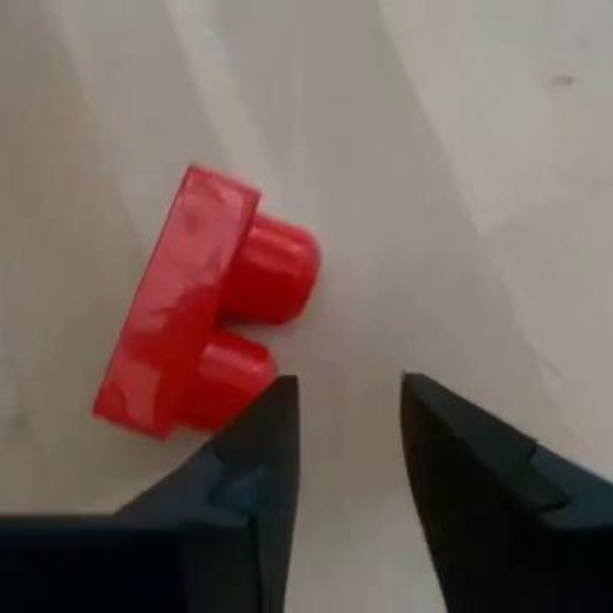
Need depth of the red brick near (198,303) from the camera. (in centimetres) Tell me briefly.
It's roughly 13 cm from the lens.

For the fingers to point straight at the red brick near (198,303), how much horizontal and vertical travel is needed? (in centimetres) Tell me briefly.
Move 3 cm to the left and 1 cm up.

